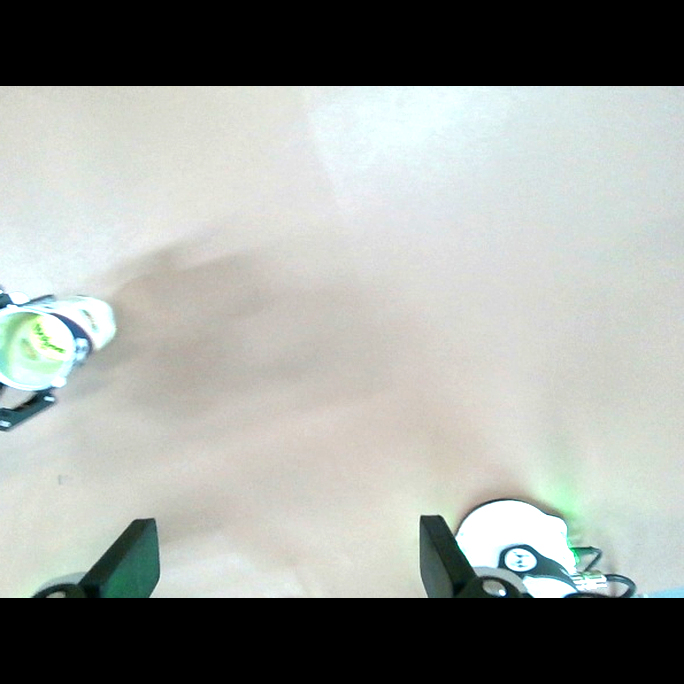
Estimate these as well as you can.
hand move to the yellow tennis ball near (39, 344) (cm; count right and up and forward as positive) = (-24, 5, 25)
